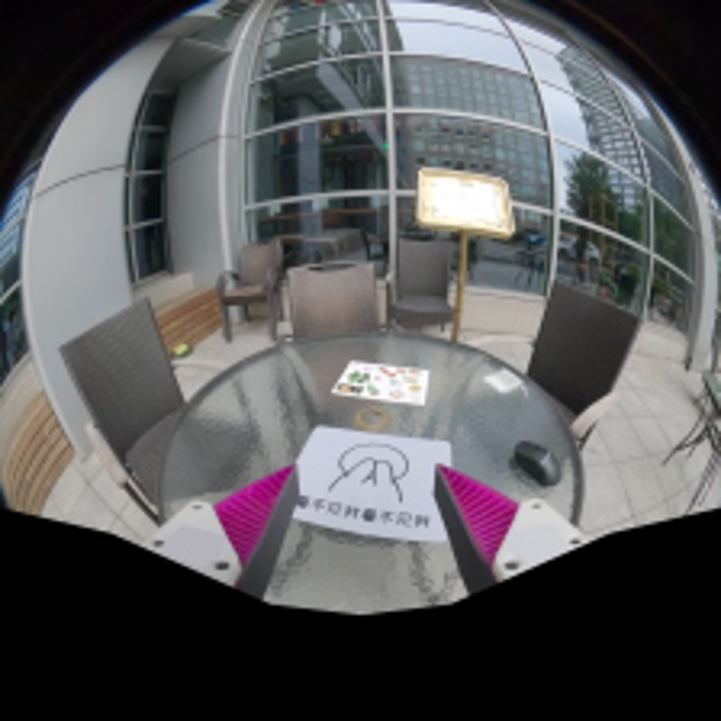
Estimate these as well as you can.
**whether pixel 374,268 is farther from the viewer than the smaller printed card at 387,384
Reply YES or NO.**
YES

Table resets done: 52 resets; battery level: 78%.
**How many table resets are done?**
52 table resets are done.

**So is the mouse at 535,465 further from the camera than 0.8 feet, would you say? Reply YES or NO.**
YES

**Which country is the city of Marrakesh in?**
Morocco

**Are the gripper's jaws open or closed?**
The gripper's jaws are open.

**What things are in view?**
Glass table, chairs, printed sheets, computer mouse, sign stand, windows, gripper jaws

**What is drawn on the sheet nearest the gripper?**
It has a simple black line drawing with a row of Chinese characters below it.

